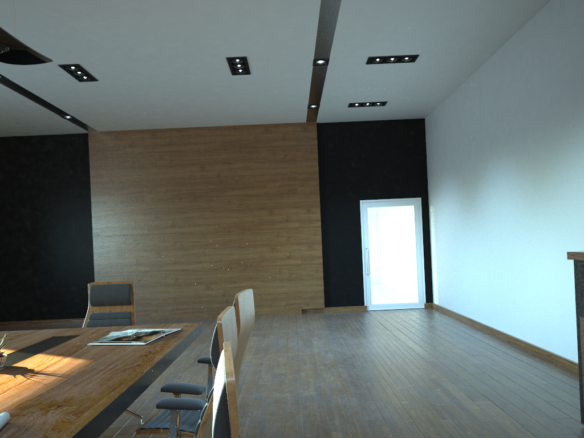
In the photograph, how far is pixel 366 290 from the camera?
9.89m

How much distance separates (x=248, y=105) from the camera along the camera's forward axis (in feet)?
27.7

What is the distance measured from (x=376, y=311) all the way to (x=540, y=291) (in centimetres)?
434

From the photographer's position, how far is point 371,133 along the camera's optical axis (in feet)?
32.5

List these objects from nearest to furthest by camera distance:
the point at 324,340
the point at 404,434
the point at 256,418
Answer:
the point at 404,434
the point at 256,418
the point at 324,340

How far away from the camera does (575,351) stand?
494cm

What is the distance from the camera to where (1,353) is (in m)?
2.66

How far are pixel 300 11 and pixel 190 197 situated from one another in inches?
209

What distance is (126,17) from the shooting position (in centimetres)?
507

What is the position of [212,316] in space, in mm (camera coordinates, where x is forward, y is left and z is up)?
(9754, 1536, -1427)

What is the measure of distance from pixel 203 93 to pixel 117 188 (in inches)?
126

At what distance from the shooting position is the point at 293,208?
979 centimetres

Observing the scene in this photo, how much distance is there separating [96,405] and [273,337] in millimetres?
5609

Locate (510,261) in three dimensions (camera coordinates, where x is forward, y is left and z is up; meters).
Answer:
(6.32, -2.73, -0.24)

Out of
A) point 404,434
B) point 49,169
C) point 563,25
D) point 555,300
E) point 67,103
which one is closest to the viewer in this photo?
point 404,434

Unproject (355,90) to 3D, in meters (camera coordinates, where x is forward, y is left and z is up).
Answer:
(7.86, -0.99, 2.36)

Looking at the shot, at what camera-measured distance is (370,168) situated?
989 centimetres

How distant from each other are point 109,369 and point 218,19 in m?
3.98

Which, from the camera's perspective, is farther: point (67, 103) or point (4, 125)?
point (4, 125)

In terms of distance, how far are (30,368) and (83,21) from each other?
3899 millimetres

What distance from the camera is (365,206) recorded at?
9894 millimetres

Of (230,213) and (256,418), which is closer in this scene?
(256,418)
